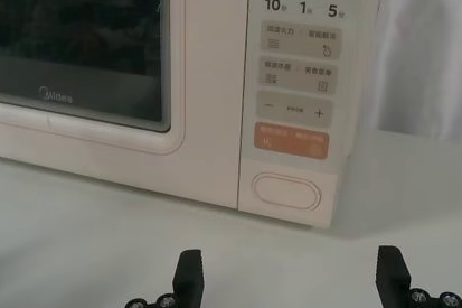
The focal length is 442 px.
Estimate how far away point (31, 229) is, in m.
0.360
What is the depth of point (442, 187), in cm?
47.5
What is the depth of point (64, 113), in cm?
40.3
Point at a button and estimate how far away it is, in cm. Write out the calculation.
Position in the image: (288, 188)
Edge pixels: (252, 185), (320, 197)
Apparent size = sqrt((320 - 252)^2 + (197 - 185)^2) = 69 px
Real size: about 5.8 cm
Depth = focal length * real size / apparent size = 442 * 5.8 / 69 = 37.2 cm
